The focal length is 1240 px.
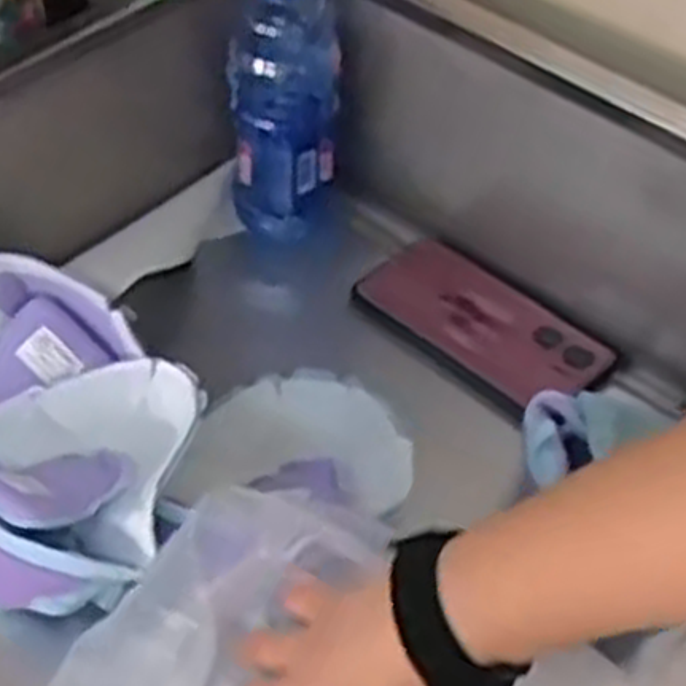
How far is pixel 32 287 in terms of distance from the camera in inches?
29.19

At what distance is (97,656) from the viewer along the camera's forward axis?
51.2 centimetres

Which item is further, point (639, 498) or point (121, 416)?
point (121, 416)

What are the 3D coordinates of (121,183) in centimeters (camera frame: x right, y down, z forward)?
(-15.5, -11.1, 86.4)

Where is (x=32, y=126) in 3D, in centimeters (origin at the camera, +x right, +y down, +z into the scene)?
(-21.0, -14.6, 83.5)

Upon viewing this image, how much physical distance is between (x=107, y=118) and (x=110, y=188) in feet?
0.16

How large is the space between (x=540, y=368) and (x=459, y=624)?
0.36m

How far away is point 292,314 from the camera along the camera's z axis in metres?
0.83

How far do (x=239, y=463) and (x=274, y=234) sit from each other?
20.5 centimetres

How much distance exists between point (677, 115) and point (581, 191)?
0.500 feet

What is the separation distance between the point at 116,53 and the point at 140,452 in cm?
28.2

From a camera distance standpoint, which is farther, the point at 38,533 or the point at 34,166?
the point at 34,166

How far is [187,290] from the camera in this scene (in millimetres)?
846

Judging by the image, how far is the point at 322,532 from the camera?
22.05 inches

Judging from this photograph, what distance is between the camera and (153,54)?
817 millimetres

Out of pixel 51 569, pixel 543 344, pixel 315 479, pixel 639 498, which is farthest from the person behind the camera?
pixel 543 344

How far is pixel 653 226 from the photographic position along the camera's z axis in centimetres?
80.2

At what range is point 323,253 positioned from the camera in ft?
2.82

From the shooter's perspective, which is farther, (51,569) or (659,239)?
(659,239)

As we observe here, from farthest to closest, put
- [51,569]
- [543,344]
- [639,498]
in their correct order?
[543,344] → [51,569] → [639,498]

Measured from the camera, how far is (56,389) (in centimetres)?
71.0

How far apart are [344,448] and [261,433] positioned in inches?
2.10

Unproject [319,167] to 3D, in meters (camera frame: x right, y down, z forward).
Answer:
(-0.016, -0.116, 0.829)
